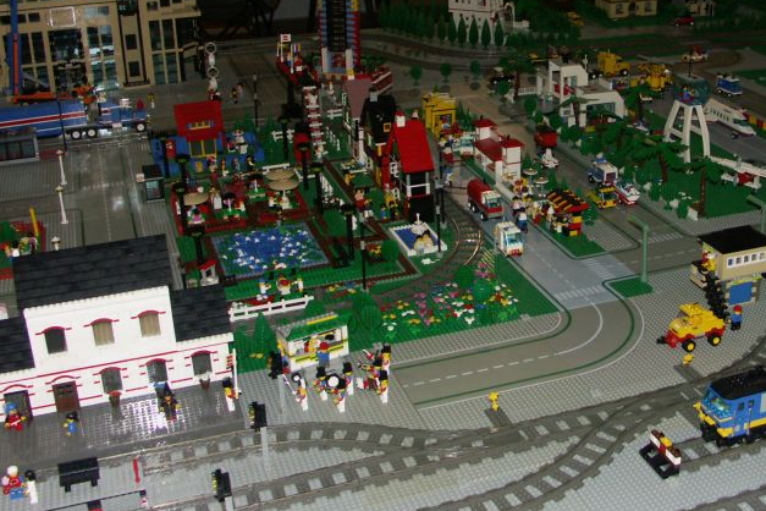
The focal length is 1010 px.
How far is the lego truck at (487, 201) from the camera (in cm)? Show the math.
Endpoints: (481, 178), (481, 219)
Physical size ≈ 8.9 cm
Apparent size = 219 - 178 = 41 px
Depth = focal length * physical size / apparent size = 1010 * 8.9 / 41 = 219.2 cm
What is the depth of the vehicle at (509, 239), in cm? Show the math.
Endpoints: (509, 221), (509, 257)
Physical size ≈ 7.1 cm
Apparent size = 257 - 221 = 36 px
Depth = focal length * physical size / apparent size = 1010 * 7.1 / 36 = 199.2 cm
